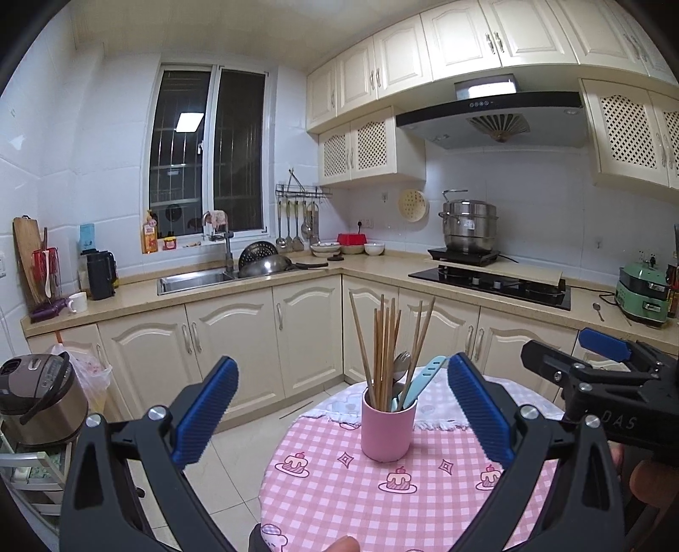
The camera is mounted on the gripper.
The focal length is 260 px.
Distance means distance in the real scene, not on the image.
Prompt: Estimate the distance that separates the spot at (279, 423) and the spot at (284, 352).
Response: 41 cm

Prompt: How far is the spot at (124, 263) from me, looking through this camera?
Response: 115 cm

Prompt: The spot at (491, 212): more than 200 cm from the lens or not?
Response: No

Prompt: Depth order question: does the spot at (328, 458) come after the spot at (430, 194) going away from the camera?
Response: No

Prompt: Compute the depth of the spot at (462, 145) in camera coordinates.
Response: 129 cm

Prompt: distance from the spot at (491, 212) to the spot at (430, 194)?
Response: 59 cm

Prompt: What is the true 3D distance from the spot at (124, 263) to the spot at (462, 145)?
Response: 214 cm

